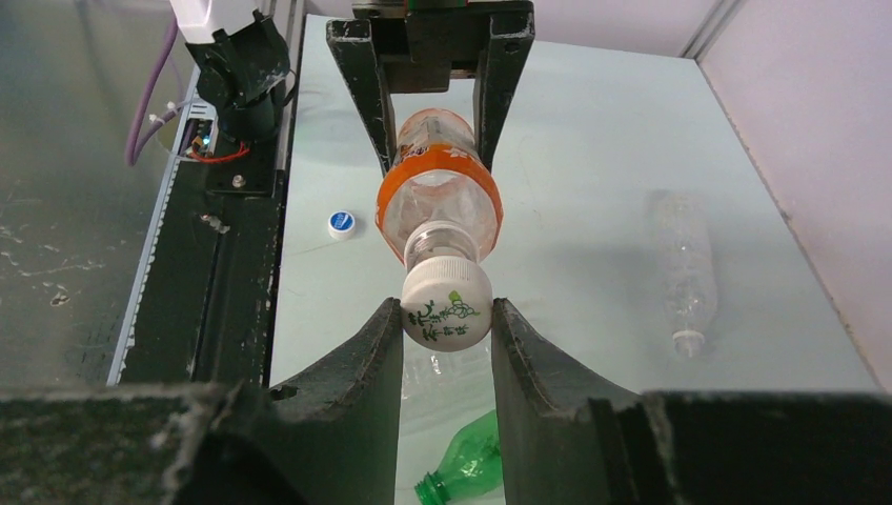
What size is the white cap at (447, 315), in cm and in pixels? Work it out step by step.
Real size ≈ 3.0 cm
Endpoints: (447, 256), (447, 350)
Size in the image = 350 − 256 = 94 px
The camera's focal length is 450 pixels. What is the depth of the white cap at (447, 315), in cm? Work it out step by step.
Depth = focal length × real size ÷ size in the image = 450 × 3.0 ÷ 94 = 14.4 cm
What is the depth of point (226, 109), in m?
0.49
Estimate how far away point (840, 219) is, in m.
0.61
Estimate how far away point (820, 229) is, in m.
0.64
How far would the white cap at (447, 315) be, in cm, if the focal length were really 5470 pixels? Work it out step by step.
Depth = focal length × real size ÷ size in the image = 5470 × 3.0 ÷ 94 = 174.6 cm
